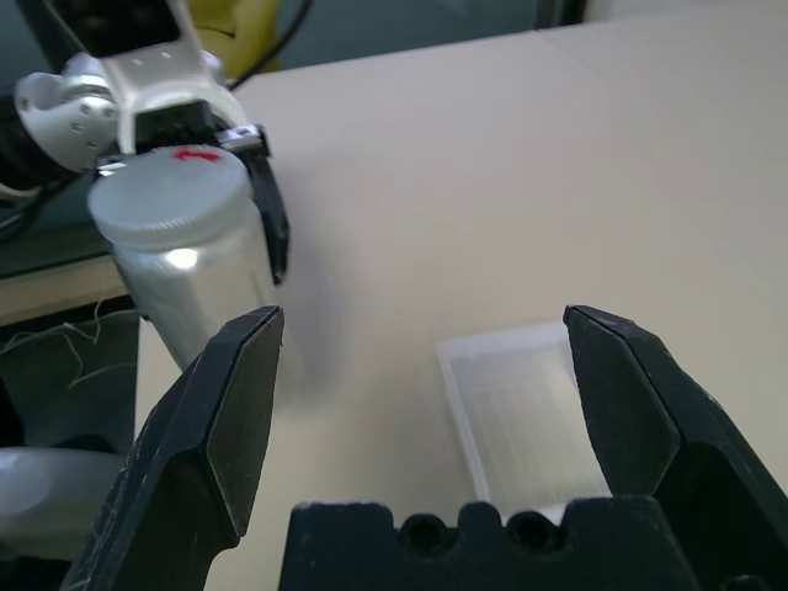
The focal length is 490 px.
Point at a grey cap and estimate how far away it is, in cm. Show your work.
Location: (176, 196)
Opposite edges: (94, 222), (246, 174)
Apparent size = √((246 - 94)² + (222 - 174)²) = 159 px
Real size ≈ 4.9 cm
Distance from the camera = focal length · real size / apparent size = 490 · 4.9 / 159 = 15.1 cm
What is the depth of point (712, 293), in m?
0.364
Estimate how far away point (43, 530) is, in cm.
42.8
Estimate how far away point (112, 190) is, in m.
0.160
